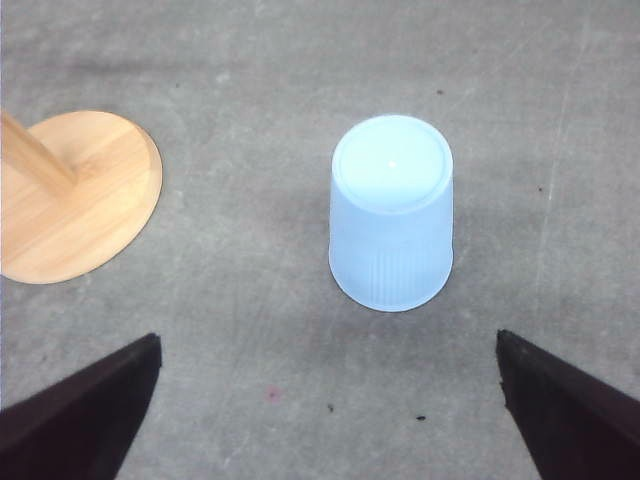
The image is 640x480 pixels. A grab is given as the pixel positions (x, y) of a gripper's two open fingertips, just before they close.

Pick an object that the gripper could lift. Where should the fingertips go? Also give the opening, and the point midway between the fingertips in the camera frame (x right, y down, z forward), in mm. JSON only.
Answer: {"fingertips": [[313, 206], [471, 211]], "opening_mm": 81, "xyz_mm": [32, -16, 236]}

